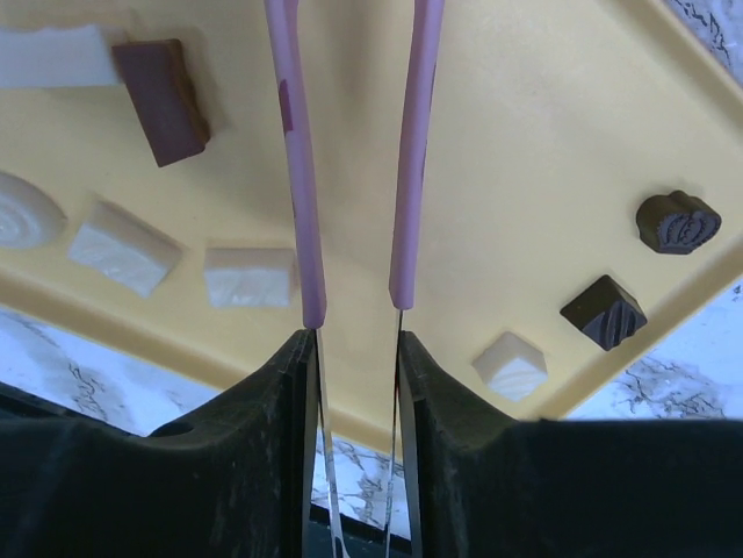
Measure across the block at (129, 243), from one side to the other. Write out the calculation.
Real span: about 2.4 cm
Opposite edges: (111, 278), (141, 222)
Apparent span = sqrt((141 - 111)^2 + (278 - 222)^2) = 64 px
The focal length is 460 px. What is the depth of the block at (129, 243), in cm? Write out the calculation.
Depth = focal length * real span / apparent span = 460 * 2.4 / 64 = 17.2 cm
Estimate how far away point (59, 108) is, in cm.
15.3
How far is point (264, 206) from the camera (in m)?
0.18
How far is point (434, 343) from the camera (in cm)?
22.2
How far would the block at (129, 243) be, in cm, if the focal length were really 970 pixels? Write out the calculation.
Depth = focal length * real span / apparent span = 970 * 2.4 / 64 = 36.4 cm
